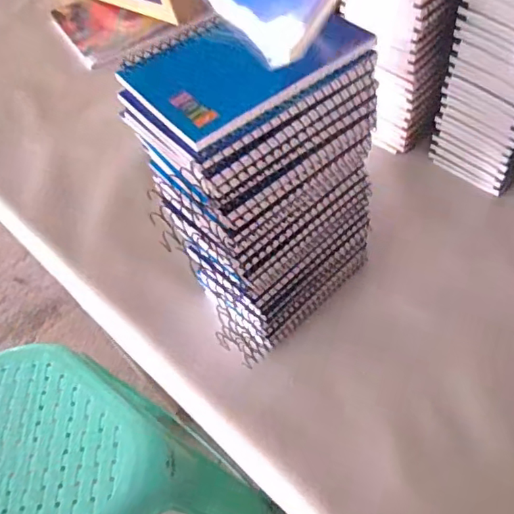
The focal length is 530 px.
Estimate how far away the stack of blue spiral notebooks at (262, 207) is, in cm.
40.0
